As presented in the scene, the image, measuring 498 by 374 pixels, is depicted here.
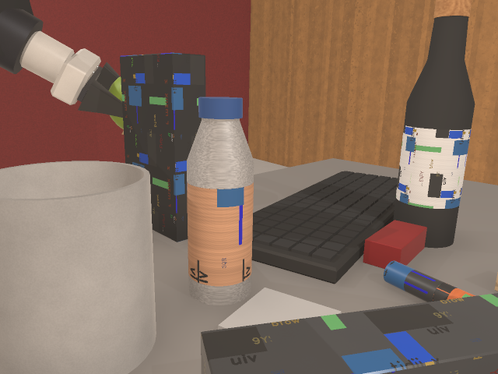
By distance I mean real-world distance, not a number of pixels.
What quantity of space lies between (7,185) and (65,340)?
0.10 meters

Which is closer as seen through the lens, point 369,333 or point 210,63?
point 369,333

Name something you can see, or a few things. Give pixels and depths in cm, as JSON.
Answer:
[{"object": "bottle", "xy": [219, 205], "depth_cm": 27.2}, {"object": "battery", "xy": [420, 284], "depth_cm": 29.8}]

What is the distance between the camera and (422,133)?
383 millimetres

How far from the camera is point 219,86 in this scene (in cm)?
412.9

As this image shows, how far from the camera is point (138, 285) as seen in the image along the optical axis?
219 mm

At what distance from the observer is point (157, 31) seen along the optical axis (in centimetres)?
363.4

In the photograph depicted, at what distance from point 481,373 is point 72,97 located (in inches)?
18.16

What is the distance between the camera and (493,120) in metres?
2.48

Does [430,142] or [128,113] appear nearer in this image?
[430,142]

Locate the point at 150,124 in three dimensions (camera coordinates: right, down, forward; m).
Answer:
(-0.096, -0.061, 0.402)

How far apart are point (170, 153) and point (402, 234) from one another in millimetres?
226

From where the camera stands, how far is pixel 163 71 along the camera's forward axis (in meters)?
0.37

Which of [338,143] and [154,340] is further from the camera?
[338,143]

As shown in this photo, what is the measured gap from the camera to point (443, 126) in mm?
373

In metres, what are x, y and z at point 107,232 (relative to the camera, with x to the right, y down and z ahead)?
(-0.067, 0.022, 0.196)

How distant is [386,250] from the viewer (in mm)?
349

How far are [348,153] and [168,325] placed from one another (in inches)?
129.06
